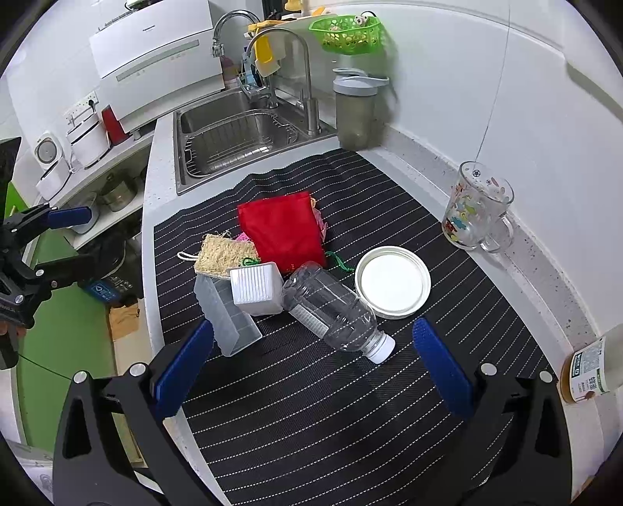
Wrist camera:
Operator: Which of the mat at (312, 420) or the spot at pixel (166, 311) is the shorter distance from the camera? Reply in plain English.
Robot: The mat at (312, 420) is nearer.
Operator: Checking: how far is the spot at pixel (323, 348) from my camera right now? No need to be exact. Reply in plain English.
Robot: It's roughly 25 centimetres from the lens.
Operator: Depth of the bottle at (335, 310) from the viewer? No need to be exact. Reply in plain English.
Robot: It's 23 centimetres away.
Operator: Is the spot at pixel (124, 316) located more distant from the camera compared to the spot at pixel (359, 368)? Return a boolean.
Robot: True
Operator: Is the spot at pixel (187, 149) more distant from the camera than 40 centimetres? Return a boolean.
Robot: True
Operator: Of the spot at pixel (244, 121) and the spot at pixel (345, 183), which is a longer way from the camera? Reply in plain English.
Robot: The spot at pixel (244, 121) sits farther back.
